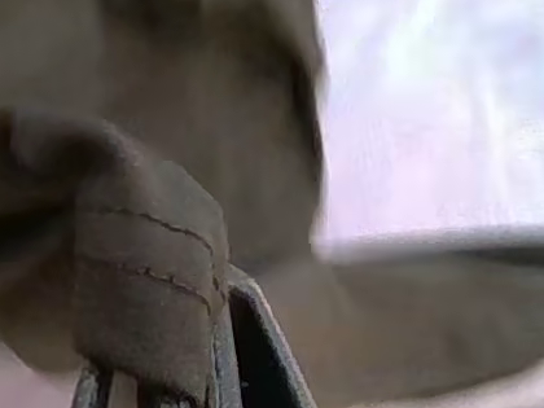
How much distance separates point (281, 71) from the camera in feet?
1.89

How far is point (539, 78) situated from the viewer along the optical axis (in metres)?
0.86

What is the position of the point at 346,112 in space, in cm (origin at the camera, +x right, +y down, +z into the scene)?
(5.0, -6.5, 65.2)

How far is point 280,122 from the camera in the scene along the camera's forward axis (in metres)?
0.57

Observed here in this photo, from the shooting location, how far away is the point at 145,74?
1.659ft

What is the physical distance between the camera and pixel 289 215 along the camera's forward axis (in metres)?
0.57

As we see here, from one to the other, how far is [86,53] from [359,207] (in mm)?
259

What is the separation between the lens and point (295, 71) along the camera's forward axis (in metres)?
0.58

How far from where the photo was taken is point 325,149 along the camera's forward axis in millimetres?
626

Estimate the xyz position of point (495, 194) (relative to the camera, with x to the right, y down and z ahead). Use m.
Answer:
(0.187, -0.005, 0.787)

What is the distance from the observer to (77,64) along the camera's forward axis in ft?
1.55

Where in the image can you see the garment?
(143, 257)
